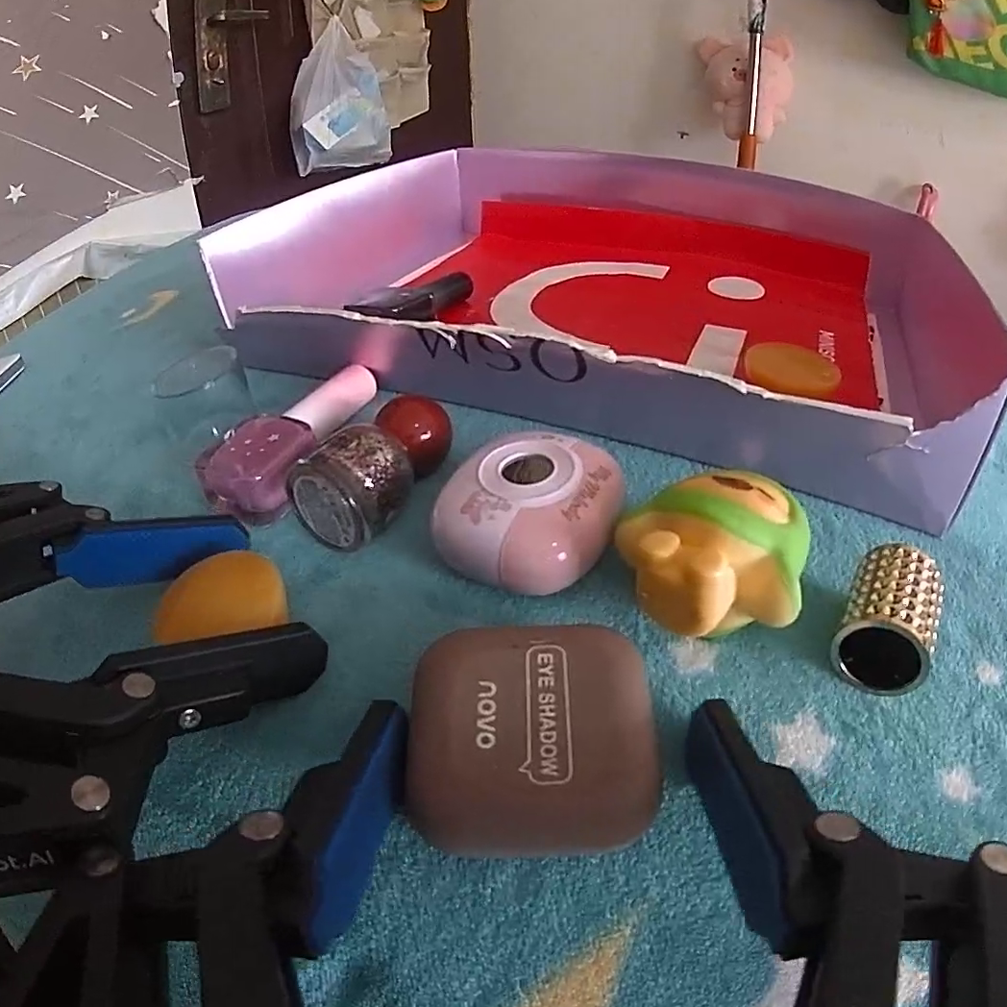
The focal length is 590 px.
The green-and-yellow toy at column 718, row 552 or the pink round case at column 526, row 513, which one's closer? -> The green-and-yellow toy
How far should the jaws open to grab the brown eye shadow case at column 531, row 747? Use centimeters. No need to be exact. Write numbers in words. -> Five centimetres
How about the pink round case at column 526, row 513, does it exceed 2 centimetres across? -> Yes
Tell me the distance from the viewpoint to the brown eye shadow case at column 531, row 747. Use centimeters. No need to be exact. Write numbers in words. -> Ten centimetres
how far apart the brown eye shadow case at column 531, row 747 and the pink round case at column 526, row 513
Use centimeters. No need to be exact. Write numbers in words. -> Six centimetres
